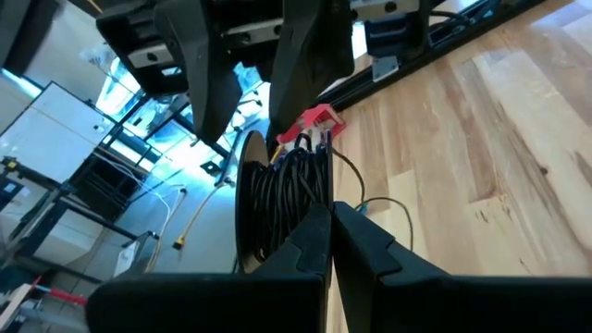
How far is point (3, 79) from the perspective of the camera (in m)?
3.440

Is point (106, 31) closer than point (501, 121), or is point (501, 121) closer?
point (106, 31)

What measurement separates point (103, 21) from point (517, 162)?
390 millimetres

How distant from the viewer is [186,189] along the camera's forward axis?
3.419 meters

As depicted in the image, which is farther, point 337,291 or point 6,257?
point 6,257

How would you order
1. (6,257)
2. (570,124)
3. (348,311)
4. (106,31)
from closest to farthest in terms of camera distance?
(348,311) → (106,31) → (570,124) → (6,257)

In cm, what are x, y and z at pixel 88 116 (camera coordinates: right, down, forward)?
(-273.4, -69.5, 385.0)

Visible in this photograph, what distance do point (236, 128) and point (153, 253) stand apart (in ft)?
5.161

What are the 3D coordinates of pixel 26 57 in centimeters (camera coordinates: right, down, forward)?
(-314.6, -129.1, 342.5)

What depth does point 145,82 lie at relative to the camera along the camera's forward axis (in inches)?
7.95

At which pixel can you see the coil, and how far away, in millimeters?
(282,195), 121 millimeters

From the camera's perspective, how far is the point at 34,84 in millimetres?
3625

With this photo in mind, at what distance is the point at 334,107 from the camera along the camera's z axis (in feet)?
2.060

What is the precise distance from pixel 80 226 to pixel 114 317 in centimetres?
467.2

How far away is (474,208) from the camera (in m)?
0.326

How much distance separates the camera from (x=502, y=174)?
0.327 meters

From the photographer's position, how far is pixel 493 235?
298mm

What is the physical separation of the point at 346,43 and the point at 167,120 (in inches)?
98.52
